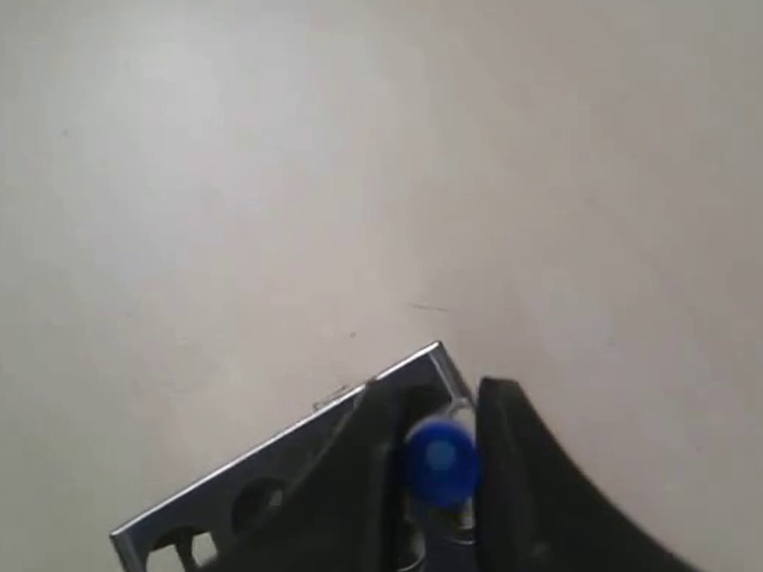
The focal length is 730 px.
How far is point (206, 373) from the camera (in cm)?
30.7
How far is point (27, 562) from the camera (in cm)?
28.8
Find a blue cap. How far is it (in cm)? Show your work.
Pixel: (442, 464)
Endpoints: (442, 419), (442, 507)
Size in the image = 507 - 419 = 88 px
Actual size ≈ 1.3 cm
Distance from the camera = focal length × actual size / size in the image = 730 × 1.3 / 88 = 10.8 cm
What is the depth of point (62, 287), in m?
0.32
